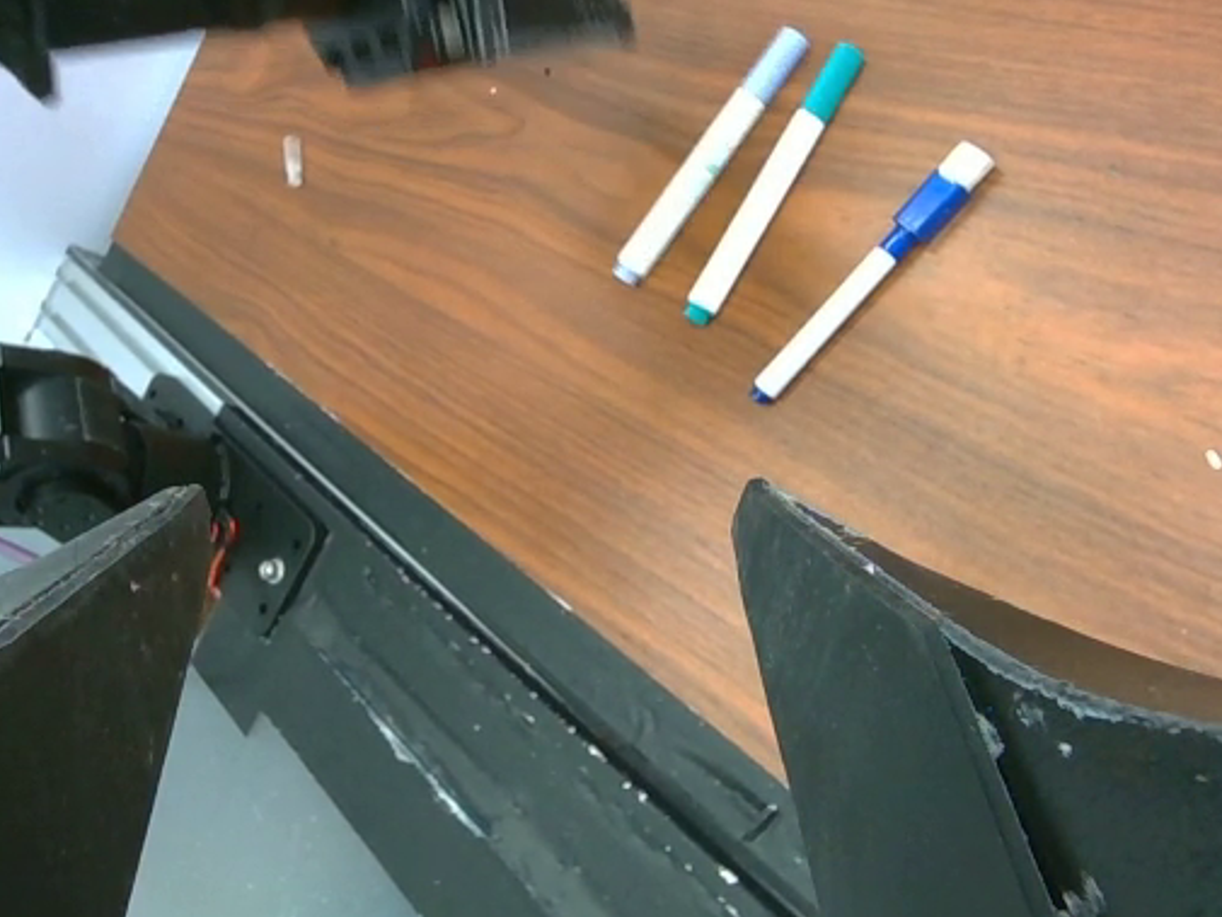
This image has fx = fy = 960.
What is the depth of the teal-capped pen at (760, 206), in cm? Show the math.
Actual span ≈ 12.3 cm
Endpoints: (692, 322), (854, 47)
Apparent span = √((854 - 692)² + (322 - 47)²) = 319 px
Depth = focal length · actual span / apparent span = 960 · 12.3 / 319 = 37.0 cm
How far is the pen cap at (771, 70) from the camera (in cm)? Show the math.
Actual span ≈ 3.0 cm
Endpoints: (755, 94), (800, 31)
Apparent span = √((800 - 755)² + (94 - 31)²) = 77 px
Depth = focal length · actual span / apparent span = 960 · 3.0 / 77 = 37.4 cm
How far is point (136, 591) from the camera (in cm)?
11.8
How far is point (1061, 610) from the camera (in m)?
0.294
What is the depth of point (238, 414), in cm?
57.3
